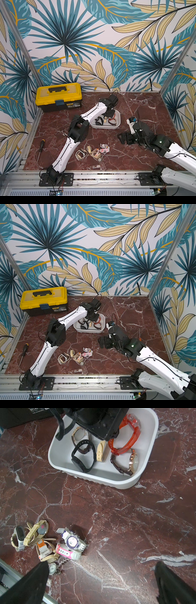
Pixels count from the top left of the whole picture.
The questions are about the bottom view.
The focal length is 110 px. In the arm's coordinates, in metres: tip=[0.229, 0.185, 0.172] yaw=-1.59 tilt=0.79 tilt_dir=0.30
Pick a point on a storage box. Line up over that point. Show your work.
Storage box: pixel (103, 479)
Going straight down, the gripper lands at: (122, 550)
Error right in the image ~ -0.022 m
Error up in the image ~ 0.127 m
Image right, in the arm's axes = (cos(yaw), sin(yaw)) = (cos(-1.59), sin(-1.59)) = (-0.019, -1.000)
Image up, in the arm's axes = (-sin(yaw), cos(yaw)) = (1.000, -0.019)
Move = error right * image right + error up * image up = -0.022 * (-0.019, -1.000) + 0.127 * (1.000, -0.019) = (0.127, 0.020) m
New position = tip + move = (0.229, 0.185) + (0.127, 0.020) = (0.356, 0.205) m
Distance to move = sqrt(0.127**2 + 0.020**2) = 0.129 m
Lined up already (within 0.02 m)? 0.129 >= 0.02, so no
